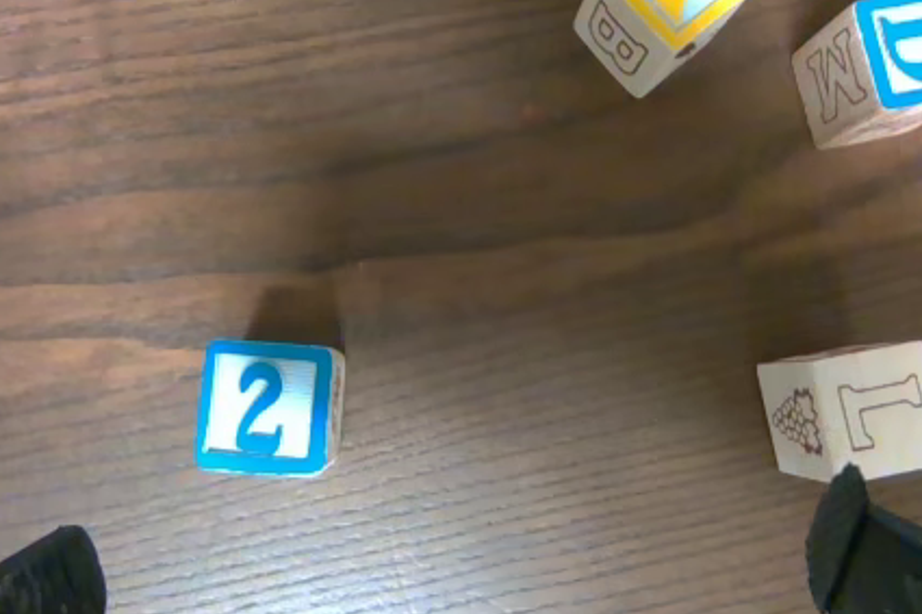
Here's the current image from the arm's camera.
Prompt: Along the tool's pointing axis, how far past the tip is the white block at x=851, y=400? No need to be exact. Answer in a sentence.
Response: In the pointing direction, the distance still to close between the jaws and the white block at x=851, y=400 is 7 centimeters.

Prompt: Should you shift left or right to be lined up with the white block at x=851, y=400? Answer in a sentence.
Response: The white block at x=851, y=400 is positioned to the gripper's right.

